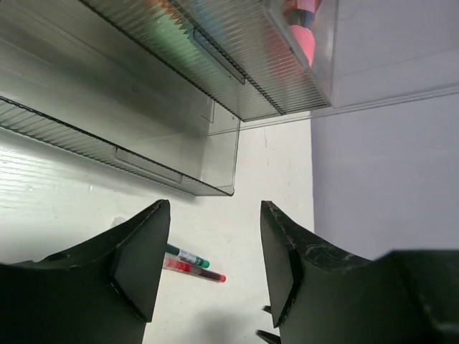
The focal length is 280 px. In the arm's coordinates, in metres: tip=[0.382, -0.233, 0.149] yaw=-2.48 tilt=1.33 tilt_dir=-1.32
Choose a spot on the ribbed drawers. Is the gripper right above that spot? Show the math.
Ribbed drawers: at (165, 142)
Spot straight below the gripper: (72, 214)
Gap right in the picture ≈ 0.092 m
Gap up in the picture ≈ 0.084 m
Picture right, in the arm's axes = (cos(yaw), sin(yaw)) = (cos(-2.48), sin(-2.48)) = (-0.789, -0.614)
Picture up, in the arm's axes = (-sin(yaw), cos(yaw)) = (0.614, -0.789)
Move = gap right · picture right + gap up · picture up = 0.092 · (-0.789, -0.614) + 0.084 · (0.614, -0.789) = (-0.021, -0.123) m
Target = tip + move = (0.382, -0.233) + (-0.021, -0.123) = (0.361, -0.356) m
Length of the move = √((-0.021)² + (-0.123)²) = 0.125 m
Lined up (within 0.02 m)? 0.125 ≥ 0.02, so no
